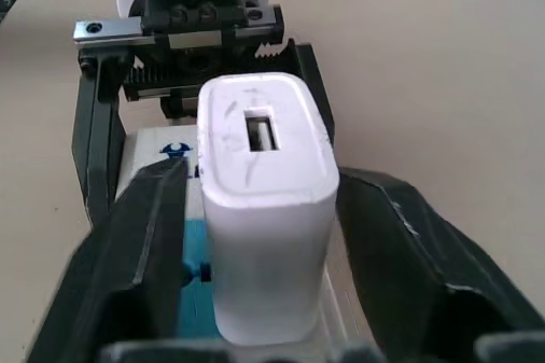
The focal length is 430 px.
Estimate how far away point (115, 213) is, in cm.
7.6
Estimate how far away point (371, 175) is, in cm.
9.1
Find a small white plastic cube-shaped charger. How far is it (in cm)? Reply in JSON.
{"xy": [266, 215], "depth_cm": 8.0}
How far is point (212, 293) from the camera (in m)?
0.094
